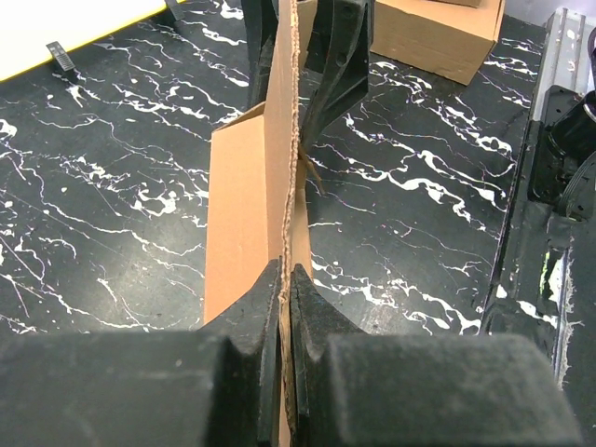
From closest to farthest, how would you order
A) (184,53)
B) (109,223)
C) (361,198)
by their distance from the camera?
(109,223)
(361,198)
(184,53)

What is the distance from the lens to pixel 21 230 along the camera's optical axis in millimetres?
329

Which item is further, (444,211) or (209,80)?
(209,80)

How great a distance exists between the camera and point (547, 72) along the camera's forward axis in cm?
51.1

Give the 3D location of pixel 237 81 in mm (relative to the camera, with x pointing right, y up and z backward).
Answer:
(-65, 174, -438)

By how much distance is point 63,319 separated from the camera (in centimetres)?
30.0

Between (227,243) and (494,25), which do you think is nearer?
(227,243)

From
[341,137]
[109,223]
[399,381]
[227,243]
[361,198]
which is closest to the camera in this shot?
[399,381]

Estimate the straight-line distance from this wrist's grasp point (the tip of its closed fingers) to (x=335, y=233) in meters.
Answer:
0.218

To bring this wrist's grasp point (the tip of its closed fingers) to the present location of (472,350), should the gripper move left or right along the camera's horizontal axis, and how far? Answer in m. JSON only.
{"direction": "right", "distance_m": 0.018}

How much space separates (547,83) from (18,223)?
659 millimetres

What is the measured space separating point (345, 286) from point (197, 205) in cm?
16.3

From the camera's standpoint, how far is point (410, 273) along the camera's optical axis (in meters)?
0.352

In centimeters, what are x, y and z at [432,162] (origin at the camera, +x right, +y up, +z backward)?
(16.1, 7.2, -41.5)

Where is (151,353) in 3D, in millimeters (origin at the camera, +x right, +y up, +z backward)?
(-12, -11, -32)

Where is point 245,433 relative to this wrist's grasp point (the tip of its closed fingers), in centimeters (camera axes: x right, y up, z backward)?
(-0.5, -1.4, 9.2)

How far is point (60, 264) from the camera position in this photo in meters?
0.320

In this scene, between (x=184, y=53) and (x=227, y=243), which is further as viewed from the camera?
(x=184, y=53)

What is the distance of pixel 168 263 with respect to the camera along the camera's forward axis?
0.331 m

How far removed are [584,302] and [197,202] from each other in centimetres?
39.5

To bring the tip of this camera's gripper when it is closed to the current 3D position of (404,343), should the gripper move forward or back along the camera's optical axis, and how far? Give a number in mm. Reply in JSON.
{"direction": "back", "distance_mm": 116}

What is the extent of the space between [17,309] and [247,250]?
21.4cm

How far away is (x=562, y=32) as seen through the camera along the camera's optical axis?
1.821 ft

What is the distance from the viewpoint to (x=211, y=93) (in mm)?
425

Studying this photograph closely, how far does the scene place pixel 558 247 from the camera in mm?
385

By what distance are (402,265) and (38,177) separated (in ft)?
1.204

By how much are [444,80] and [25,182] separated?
50.2 centimetres
